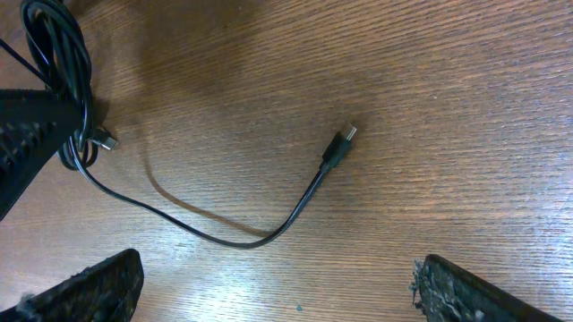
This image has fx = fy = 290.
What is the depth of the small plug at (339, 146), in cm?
15.0
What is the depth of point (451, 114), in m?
0.128
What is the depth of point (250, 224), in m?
0.183
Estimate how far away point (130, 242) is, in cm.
23.5
